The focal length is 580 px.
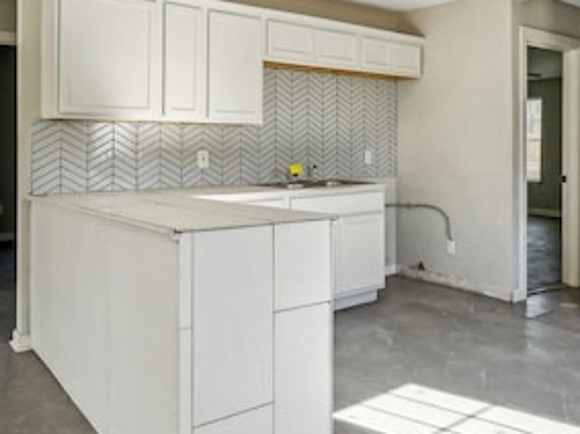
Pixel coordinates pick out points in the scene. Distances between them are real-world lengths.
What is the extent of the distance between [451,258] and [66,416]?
330cm

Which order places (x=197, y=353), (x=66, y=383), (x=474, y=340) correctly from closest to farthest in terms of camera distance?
(x=197, y=353) < (x=66, y=383) < (x=474, y=340)

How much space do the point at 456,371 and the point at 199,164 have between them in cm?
222

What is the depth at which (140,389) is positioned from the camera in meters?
2.08

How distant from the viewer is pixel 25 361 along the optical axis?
3332mm

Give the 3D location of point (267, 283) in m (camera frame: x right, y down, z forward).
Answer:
(-0.07, 0.22, 1.99)

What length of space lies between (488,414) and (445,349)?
2.72 feet

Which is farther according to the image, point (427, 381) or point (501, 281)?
point (501, 281)

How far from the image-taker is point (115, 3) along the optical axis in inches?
132

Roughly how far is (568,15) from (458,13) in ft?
3.04

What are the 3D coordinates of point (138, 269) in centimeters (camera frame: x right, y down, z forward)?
(-52, 17, 204)

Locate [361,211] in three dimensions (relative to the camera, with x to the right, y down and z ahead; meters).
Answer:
(0.54, -0.05, 4.31)

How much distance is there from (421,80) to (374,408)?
10.7 ft

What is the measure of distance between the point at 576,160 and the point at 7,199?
251 inches

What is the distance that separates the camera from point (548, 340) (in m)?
3.58

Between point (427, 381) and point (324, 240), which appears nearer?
point (324, 240)

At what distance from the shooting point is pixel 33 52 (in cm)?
341

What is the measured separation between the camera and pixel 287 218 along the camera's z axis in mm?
2065

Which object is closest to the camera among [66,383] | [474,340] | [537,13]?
[66,383]

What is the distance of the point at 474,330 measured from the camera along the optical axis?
378cm

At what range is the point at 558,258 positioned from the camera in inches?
242

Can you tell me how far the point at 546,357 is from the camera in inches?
130

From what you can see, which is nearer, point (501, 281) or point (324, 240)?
point (324, 240)
